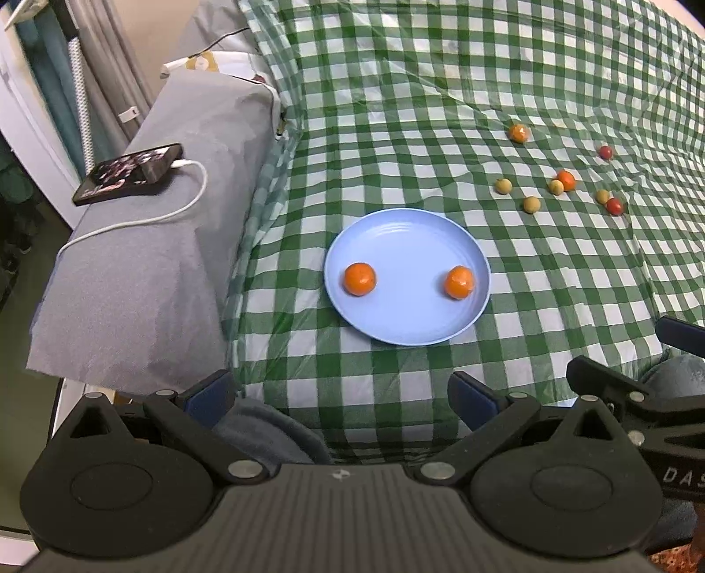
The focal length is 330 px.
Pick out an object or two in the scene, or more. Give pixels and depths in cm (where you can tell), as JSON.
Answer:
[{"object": "grey padded ledge", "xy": [176, 221], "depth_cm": 29.8}, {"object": "dark phone", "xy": [128, 174], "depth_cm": 30.1}, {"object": "white cable", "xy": [150, 220]}]

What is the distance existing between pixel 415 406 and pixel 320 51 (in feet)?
2.119

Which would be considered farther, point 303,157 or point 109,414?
point 303,157

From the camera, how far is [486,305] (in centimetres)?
36.9

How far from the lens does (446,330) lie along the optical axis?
350 mm

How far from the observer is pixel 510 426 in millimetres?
73

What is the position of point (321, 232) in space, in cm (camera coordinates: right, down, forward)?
(-3.2, -8.3, 43.5)

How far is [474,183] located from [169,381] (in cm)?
49.9

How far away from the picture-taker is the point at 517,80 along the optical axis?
0.537 metres

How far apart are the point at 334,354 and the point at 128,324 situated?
8.48 inches

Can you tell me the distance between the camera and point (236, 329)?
36.4cm

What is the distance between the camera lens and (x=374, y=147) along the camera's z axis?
54.5cm

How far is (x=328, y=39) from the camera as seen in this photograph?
19.97 inches

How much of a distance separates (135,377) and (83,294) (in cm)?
9.6

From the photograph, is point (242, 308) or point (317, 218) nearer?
point (242, 308)

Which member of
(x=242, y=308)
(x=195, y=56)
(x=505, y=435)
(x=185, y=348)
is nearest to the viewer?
(x=505, y=435)

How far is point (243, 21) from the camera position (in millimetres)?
459

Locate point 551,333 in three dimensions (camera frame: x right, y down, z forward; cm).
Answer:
(24.9, 4.7, 33.8)
